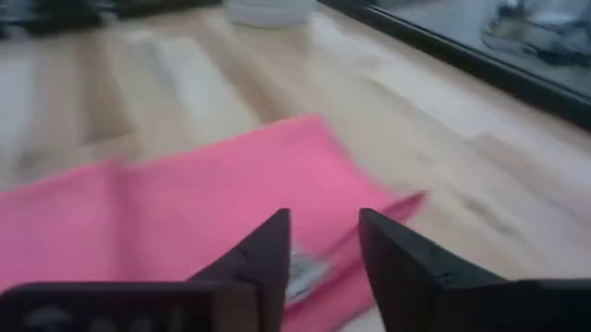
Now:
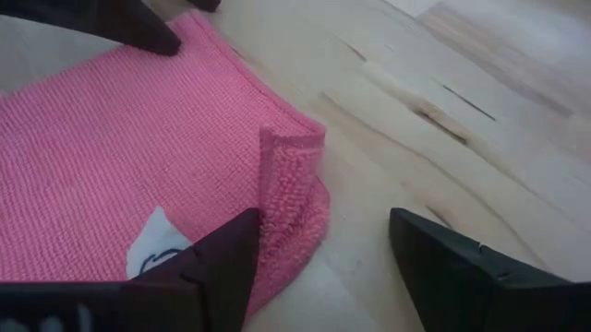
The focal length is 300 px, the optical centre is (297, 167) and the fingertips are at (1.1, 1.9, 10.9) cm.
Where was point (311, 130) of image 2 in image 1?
[404, 196]
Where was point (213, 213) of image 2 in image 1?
[329, 239]
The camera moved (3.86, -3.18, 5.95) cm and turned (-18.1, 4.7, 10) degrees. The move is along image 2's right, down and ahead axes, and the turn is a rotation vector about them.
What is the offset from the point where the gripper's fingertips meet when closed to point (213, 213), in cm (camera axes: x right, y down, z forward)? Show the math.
Match in image 1: (329, 239)
Lens distortion: small
Without the rotation = (329, 239) rotated by (18.1, -4.7, -10) degrees = (307, 139)
Parallax in x = 307 - 213 = 94 px
Pixels from centre = 307 - 297 = 10 px
Depth = (focal length · move right - pixels from centre · move ahead) / parallax = (300 · 3.86 - 10 · 5.95) / 94 = (1158 - 59.5) / 94 = 1098.5 / 94 = 11.7 cm
Right of the camera = (x - centre x) · depth / focal length = (213 - 297) · 11.7 / 300 = -3.3 cm
Down from the camera = (y - centre y) · depth / focal length = (213 - 167) · 11.7 / 300 = 1.8 cm
Offset = (right, down, depth) - fingertips = (-3.3, 1.8, 11.7) - (1.1, 1.9, 10.9) = (-4.4, -0.1, 0.8) cm
Between the fingers? maybe
